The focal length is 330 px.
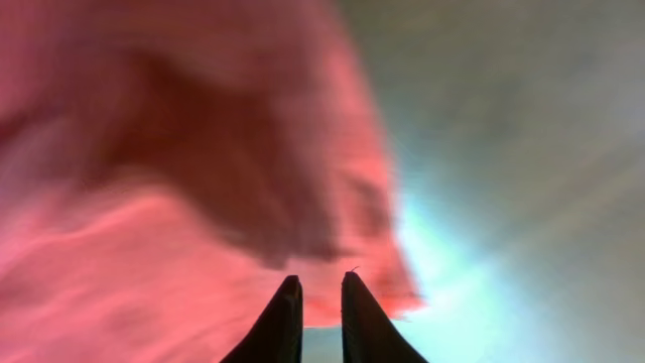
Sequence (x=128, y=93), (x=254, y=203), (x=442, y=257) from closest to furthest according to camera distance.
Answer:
(x=128, y=93) < (x=254, y=203) < (x=442, y=257)

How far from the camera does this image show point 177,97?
100 millimetres

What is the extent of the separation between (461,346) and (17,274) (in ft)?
0.675

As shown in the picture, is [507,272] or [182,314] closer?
[182,314]

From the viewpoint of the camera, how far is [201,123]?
0.104 metres

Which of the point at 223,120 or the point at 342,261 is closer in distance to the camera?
the point at 223,120

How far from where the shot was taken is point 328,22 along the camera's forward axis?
9.8cm

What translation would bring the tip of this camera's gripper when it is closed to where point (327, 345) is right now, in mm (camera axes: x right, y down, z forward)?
(4, 46, 65)

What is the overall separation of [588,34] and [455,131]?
5.5 centimetres

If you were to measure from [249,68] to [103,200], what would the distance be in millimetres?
67

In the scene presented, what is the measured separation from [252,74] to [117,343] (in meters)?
0.126

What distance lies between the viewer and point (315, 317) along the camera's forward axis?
151 mm

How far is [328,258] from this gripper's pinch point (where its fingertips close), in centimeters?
4.2

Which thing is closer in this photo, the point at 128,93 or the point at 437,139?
the point at 128,93

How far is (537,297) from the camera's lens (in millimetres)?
173

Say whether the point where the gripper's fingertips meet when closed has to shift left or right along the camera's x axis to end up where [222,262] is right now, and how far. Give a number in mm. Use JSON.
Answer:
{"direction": "left", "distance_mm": 38}

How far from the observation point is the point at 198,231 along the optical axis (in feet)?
0.396

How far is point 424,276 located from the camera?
0.496 ft

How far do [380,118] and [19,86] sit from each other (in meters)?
0.108

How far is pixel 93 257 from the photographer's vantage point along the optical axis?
118 millimetres

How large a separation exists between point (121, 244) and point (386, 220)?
0.101 m

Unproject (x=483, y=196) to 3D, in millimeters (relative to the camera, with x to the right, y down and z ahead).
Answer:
(69, 7, 136)

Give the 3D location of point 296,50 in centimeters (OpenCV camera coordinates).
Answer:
(-0.7, -3.9, 10.0)

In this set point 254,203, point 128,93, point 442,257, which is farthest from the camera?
point 442,257

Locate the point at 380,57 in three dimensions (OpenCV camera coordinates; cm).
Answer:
(2.0, -3.9, 10.5)

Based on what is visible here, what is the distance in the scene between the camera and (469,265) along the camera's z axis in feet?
0.503

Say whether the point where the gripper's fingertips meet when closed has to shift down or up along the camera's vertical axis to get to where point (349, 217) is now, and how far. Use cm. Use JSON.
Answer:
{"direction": "up", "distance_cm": 2.0}
